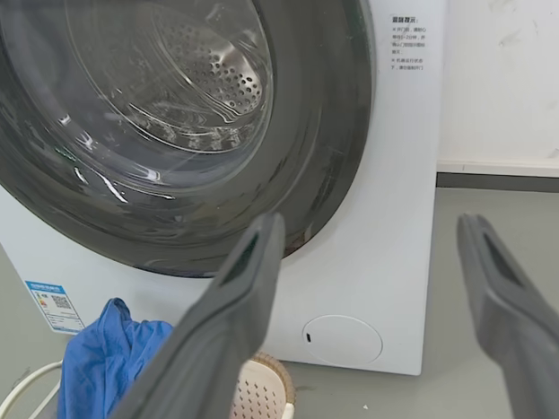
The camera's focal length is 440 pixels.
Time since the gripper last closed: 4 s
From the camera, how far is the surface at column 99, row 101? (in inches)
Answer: Close to 22.7 inches.
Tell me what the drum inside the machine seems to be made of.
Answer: It seems to be made of shiny metal.
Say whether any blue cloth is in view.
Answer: Yes, there is a blue cloth near the bottom left.
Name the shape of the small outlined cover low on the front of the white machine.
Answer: Oval
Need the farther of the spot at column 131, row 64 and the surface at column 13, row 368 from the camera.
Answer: The surface at column 13, row 368 is the more distant one.
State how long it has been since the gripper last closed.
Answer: 4 seconds
